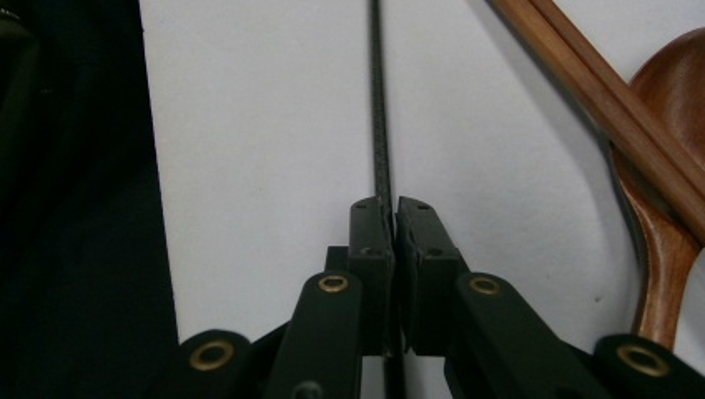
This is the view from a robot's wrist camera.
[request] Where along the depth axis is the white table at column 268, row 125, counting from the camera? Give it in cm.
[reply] Looks like 12.3 cm.
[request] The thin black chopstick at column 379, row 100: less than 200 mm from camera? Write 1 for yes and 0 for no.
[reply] 1
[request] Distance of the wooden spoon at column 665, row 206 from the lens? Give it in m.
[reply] Around 0.099 m.
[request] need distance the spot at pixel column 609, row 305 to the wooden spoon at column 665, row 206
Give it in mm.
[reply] Estimated: 31 mm.
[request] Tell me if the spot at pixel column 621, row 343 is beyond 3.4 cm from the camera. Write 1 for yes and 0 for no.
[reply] 1
